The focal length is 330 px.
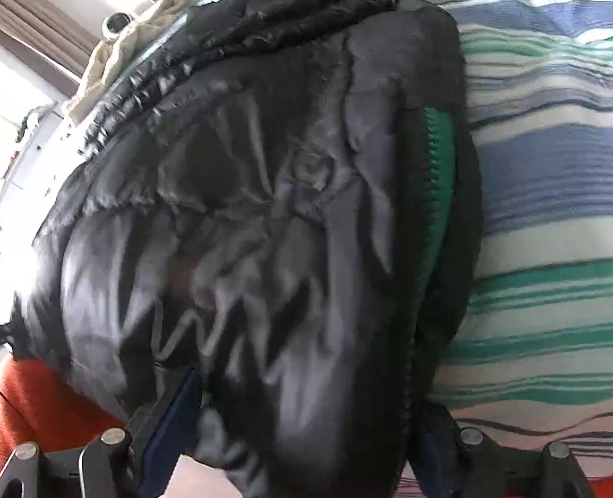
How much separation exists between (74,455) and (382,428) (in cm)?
8.5

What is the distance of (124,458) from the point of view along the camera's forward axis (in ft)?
0.192

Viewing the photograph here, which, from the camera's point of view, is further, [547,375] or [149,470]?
[547,375]

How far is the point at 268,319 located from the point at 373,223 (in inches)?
1.63

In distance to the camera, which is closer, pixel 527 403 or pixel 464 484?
pixel 464 484

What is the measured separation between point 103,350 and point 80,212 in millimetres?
114

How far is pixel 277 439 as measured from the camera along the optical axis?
0.085 metres

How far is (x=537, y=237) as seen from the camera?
0.096m

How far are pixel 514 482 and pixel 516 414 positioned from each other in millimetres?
41

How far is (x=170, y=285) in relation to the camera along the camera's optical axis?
0.383 feet

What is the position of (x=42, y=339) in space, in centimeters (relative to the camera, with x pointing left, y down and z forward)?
(20.5, 6.5, 18.6)

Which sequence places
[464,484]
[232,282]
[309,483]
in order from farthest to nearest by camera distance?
[232,282] > [309,483] > [464,484]

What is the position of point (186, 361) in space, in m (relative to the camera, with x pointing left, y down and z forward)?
(0.044, 0.041, 0.109)

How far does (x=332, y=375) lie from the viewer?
8.0cm

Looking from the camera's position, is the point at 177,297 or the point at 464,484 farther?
the point at 177,297

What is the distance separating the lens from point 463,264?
0.098m

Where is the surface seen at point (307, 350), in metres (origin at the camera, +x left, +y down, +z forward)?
(0.000, 0.028, 0.089)

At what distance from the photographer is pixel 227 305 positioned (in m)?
0.102

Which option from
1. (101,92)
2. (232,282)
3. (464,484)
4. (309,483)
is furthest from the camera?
(101,92)

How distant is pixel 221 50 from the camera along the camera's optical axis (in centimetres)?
24.9

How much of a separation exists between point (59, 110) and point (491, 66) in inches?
99.35

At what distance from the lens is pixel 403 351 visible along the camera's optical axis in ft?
0.270

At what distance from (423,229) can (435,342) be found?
0.036 m
